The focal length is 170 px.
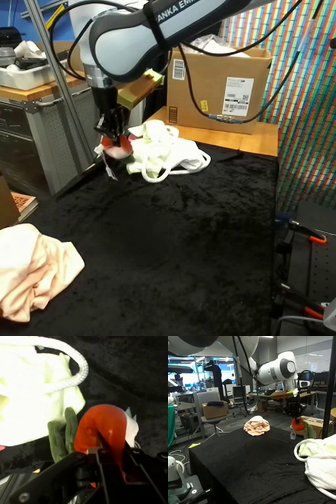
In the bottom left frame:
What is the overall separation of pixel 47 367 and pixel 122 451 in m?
0.17

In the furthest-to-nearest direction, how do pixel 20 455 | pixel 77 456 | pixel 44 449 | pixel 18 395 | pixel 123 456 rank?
1. pixel 20 455
2. pixel 44 449
3. pixel 18 395
4. pixel 123 456
5. pixel 77 456

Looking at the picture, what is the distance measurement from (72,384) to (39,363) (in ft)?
0.20

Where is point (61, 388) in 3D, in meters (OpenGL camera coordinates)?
(-0.032, 0.045, -0.243)

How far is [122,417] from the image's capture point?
0.492ft

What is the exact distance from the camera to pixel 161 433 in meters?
0.30

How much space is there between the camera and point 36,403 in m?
0.26

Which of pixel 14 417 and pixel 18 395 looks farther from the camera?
pixel 14 417

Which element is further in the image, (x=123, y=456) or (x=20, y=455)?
(x=20, y=455)

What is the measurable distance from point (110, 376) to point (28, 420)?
15.1 centimetres

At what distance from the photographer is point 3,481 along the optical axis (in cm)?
112.1

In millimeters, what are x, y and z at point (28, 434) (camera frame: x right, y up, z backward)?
(-93, -24, -282)

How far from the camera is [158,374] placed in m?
0.27

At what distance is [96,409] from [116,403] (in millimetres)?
140

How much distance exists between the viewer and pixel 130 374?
0.912 ft

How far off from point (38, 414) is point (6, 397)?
5.6 cm

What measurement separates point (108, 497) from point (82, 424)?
0.10 meters

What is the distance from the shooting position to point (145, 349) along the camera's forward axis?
26.3 cm

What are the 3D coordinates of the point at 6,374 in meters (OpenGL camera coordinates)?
(-0.114, 0.068, -0.250)

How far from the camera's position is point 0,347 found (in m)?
0.24

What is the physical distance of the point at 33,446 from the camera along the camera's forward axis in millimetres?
348

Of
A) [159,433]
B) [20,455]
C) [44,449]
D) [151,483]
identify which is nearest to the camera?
[151,483]

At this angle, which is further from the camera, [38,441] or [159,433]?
[38,441]
